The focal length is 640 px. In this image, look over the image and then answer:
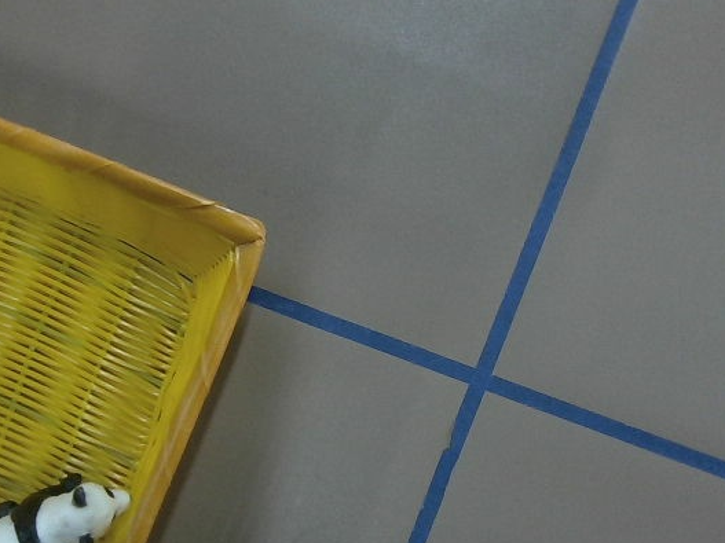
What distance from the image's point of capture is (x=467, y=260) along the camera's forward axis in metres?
0.370

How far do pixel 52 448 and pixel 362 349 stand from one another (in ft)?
0.603

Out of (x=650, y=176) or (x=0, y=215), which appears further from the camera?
(x=650, y=176)

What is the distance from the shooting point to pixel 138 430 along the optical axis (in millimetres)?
355

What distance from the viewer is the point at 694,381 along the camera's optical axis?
37.6 cm

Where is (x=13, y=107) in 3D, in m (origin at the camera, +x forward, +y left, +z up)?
(0.360, 0.199, 0.093)

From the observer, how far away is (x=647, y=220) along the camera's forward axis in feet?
1.227

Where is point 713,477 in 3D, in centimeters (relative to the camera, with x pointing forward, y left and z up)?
(37.7, -20.7, -12.2)

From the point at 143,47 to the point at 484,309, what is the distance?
0.811ft

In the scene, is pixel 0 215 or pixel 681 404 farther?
pixel 681 404

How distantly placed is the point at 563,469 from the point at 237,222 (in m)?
0.238

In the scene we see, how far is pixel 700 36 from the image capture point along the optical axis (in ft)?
1.227

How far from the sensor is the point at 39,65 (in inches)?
14.20

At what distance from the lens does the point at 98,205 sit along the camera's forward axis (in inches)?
12.88

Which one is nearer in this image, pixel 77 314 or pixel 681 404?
pixel 77 314

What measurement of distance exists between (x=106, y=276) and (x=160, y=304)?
34 millimetres

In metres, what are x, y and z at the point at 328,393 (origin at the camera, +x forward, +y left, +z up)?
(0.367, 0.020, -0.071)

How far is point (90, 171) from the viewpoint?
29.5cm

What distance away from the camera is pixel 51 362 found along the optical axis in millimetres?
353

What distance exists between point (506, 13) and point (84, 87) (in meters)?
0.245

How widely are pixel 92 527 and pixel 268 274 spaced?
0.159 m
